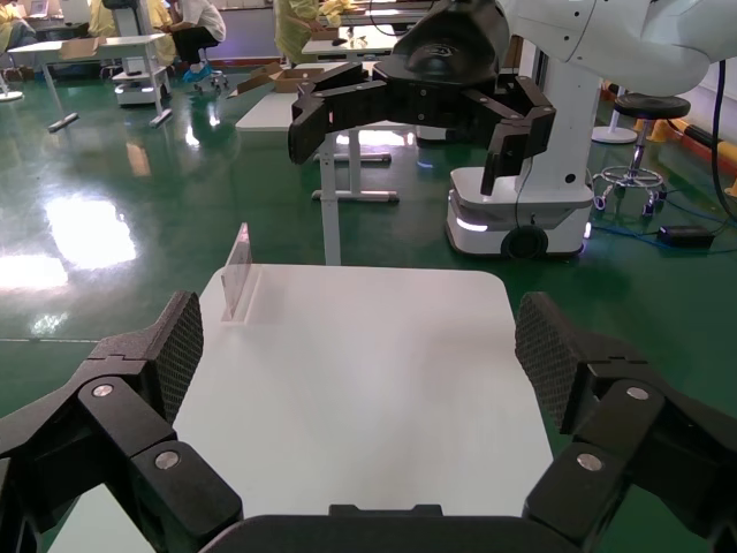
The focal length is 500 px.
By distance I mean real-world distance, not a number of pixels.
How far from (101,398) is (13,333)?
2.26m

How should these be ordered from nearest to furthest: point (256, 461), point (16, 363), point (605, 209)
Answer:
point (256, 461) → point (16, 363) → point (605, 209)

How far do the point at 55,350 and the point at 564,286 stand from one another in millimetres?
2050

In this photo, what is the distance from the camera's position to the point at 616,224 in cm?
265.4

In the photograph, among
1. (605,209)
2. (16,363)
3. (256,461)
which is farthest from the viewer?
(605,209)

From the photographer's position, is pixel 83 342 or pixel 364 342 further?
pixel 83 342

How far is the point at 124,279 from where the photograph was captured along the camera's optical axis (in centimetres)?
222.5

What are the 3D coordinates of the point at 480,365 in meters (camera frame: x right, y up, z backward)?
(0.169, -0.136, -0.775)

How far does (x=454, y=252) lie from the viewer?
245.6cm

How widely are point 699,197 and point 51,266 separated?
11.482 feet

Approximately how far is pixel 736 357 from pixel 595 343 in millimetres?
2103

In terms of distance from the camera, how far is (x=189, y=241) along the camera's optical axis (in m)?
2.52

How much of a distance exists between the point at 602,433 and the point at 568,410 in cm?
3.5

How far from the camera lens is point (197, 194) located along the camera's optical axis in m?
2.99

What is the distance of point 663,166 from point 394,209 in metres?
1.89

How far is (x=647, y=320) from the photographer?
1977mm

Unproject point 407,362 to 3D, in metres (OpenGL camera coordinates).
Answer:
(0.057, -0.131, -0.772)

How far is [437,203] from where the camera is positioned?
9.630ft

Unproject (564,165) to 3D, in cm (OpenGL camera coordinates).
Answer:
(78.7, 44.8, -208.7)

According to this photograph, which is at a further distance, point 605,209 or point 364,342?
point 605,209

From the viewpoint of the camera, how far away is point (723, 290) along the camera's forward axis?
7.184ft

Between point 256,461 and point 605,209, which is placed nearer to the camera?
point 256,461

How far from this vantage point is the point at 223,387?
0.71m
